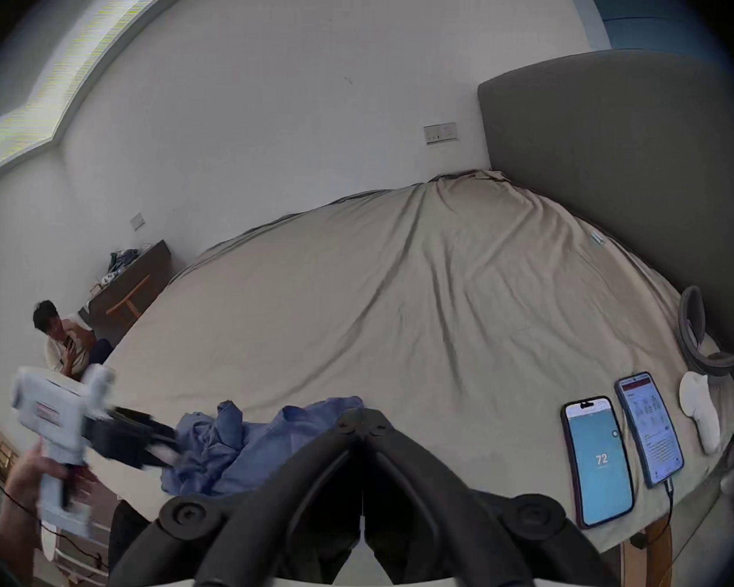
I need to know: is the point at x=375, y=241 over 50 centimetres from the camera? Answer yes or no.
Yes.
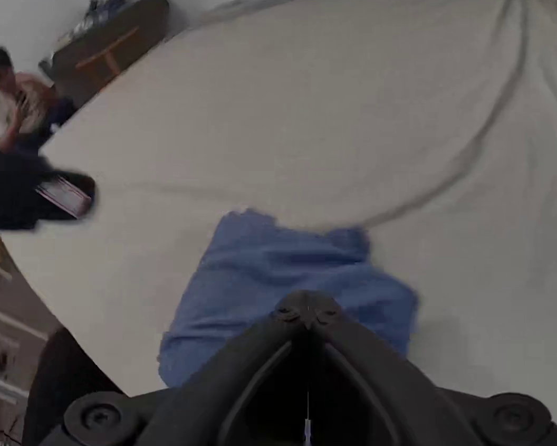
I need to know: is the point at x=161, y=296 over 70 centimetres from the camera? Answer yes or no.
No.
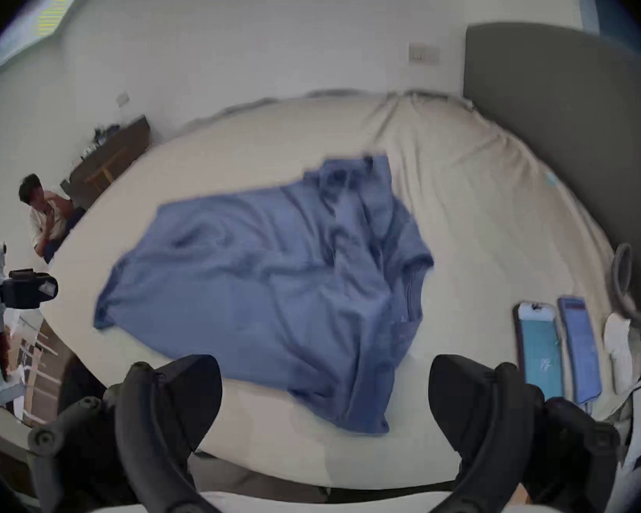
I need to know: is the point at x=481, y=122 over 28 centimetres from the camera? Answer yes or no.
Yes.
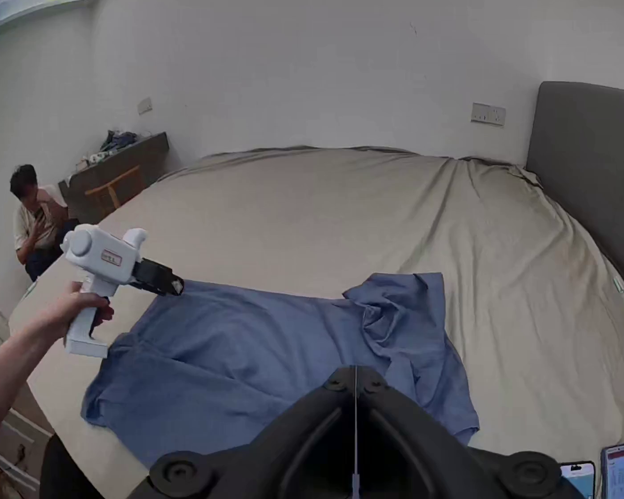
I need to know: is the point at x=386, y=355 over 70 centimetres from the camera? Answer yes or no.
No.
